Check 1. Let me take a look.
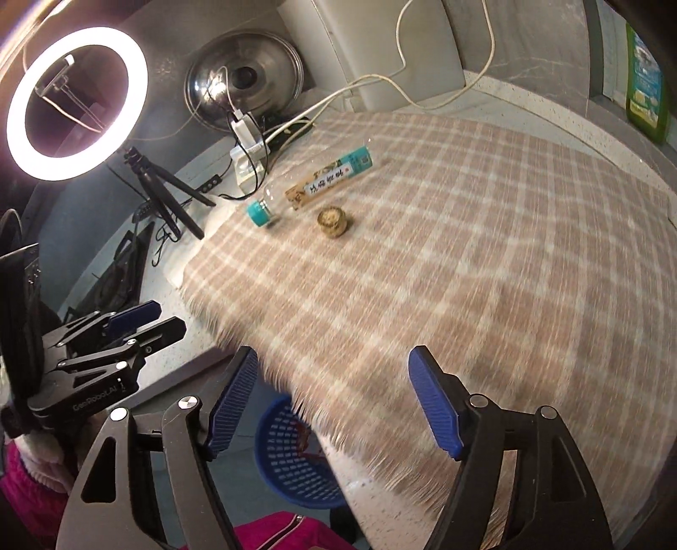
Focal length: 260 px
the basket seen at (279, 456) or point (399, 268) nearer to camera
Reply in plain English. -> Point (399, 268) is the nearer one.
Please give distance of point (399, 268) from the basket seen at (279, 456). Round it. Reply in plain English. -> roughly 49 centimetres
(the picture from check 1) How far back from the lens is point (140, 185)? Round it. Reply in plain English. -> 56 centimetres or so.
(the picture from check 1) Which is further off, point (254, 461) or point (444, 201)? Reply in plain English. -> I think point (254, 461).
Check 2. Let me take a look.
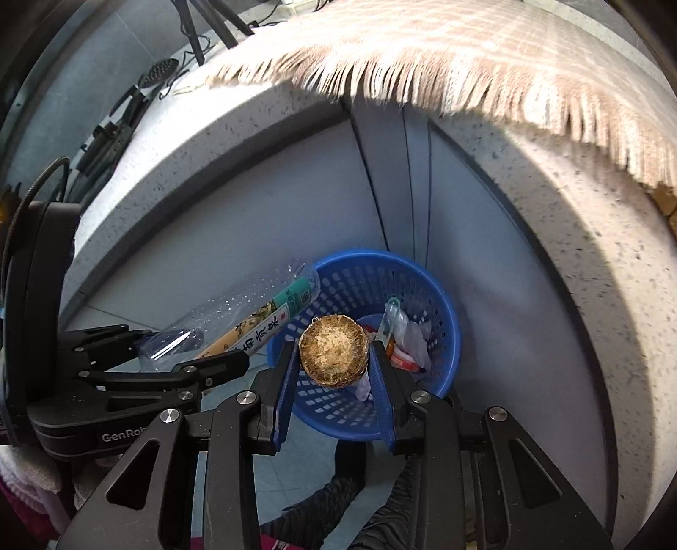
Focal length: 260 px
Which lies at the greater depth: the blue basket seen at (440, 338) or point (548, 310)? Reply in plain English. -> The blue basket seen at (440, 338) is further away.
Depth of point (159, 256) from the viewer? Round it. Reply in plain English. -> Approximately 25 centimetres.
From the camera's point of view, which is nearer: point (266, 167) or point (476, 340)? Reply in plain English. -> Pretty sure it's point (266, 167).
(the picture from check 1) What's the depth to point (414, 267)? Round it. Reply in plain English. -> Around 23 centimetres.
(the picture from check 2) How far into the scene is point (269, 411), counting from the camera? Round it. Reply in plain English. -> Maybe 7 centimetres.
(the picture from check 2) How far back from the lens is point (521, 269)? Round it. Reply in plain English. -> 14 centimetres from the camera.
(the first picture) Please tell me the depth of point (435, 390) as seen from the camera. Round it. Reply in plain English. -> The camera is 8 centimetres from point (435, 390).
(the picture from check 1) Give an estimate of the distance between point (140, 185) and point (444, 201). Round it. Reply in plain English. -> About 76 centimetres, straight-line.
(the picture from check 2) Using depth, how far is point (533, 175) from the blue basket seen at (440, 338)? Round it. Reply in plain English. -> It comes to 29 centimetres.
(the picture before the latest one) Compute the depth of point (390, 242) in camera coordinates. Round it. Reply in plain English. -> Depth: 26 centimetres.
